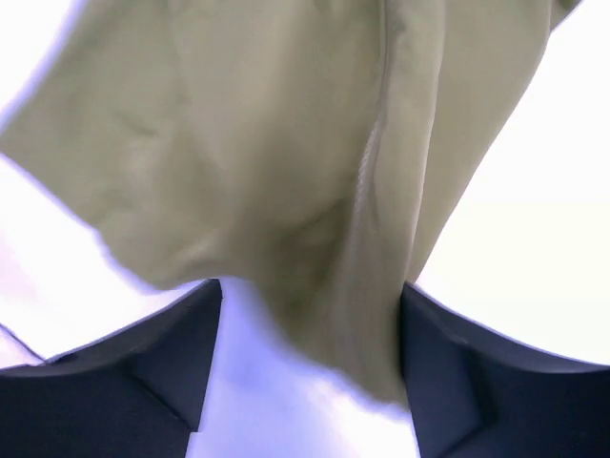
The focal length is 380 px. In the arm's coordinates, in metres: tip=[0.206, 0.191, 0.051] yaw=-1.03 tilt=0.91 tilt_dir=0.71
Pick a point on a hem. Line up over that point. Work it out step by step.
Hem: at (353, 315)
Going straight down, the gripper lands at: (323, 279)
Error right in the image ~ 0.016 m
Error up in the image ~ -0.013 m
Image right, in the arm's axes = (cos(yaw), sin(yaw)) = (cos(-1.03), sin(-1.03)) = (0.515, -0.857)
Image up, in the arm's axes = (-sin(yaw), cos(yaw)) = (0.857, 0.515)
Move = error right * image right + error up * image up = 0.016 * (0.515, -0.857) + (-0.013) * (0.857, 0.515) = (-0.003, -0.020) m
Goal = tip + move = (0.206, 0.191) + (-0.003, -0.020) = (0.203, 0.171) m
Distance to move = sqrt((-0.003)**2 + (-0.020)**2) = 0.02022 m
Lined up before the move (within 0.02 m)? 0.02022 >= 0.02, so no
